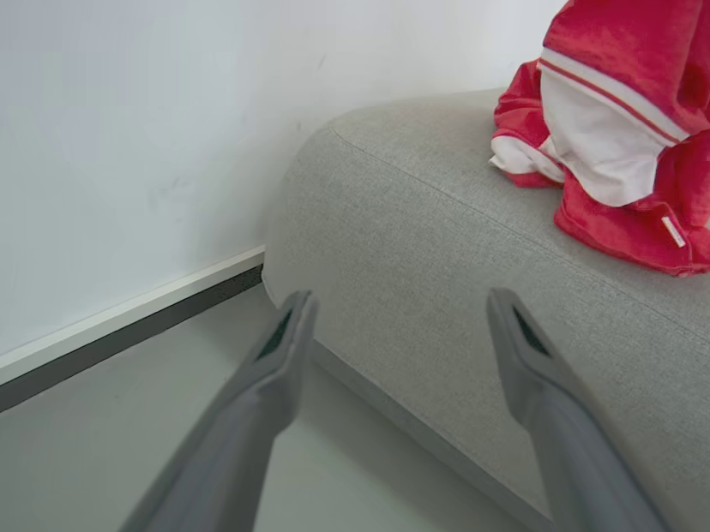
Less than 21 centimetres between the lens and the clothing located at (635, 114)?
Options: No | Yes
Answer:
No
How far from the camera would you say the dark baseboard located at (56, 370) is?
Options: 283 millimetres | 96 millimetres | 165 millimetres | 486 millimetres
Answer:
486 millimetres
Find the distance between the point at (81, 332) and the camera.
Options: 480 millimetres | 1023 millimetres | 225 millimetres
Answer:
480 millimetres
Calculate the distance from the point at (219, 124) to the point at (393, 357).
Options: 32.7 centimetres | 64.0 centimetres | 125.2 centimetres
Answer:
32.7 centimetres
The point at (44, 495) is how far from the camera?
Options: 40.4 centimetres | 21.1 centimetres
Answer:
40.4 centimetres
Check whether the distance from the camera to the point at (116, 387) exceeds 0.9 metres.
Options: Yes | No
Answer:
No
